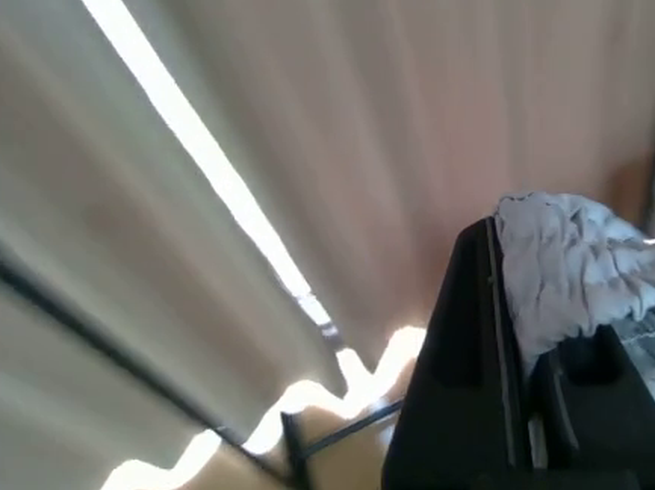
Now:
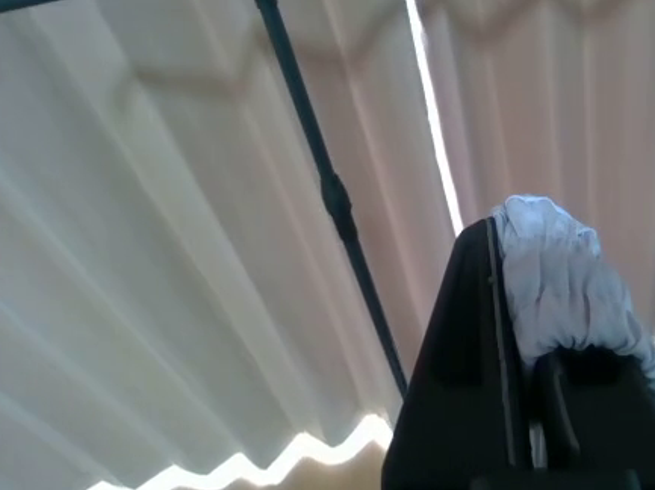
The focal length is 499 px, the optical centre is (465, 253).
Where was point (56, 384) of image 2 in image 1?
out of view
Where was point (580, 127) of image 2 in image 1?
[381, 25]
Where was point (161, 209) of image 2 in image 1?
out of view
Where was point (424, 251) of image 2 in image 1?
[198, 224]
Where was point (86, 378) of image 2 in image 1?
out of view
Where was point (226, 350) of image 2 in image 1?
out of view
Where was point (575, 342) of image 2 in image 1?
on the gripper
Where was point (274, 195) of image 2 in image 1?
out of view
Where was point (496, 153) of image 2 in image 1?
[267, 73]
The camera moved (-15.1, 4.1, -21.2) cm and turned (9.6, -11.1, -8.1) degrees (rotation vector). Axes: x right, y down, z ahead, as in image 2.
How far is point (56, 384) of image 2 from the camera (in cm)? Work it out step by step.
Match in image 1: out of view, so can't triangulate
Estimated depth ≈ 101.2 cm
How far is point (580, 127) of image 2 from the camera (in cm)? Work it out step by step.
Match in image 1: (381, 25)
Lens distortion: small
With the camera's turn undone = (381, 25) rotated by (-9.6, 11.1, 8.1) degrees = (505, 119)
Parallax in x = 505 - 580 = -75 px
Pixels from centre = 505 - 465 = 40 px
Depth = (focal length * move right - pixels from centre * move ahead) / parallax = (499 * (-15.1) - 40 * (-21.2)) / (-75) = (-7534.9 - (-848)) / (-75) = -6686.9 / (-75) = 89.2 cm
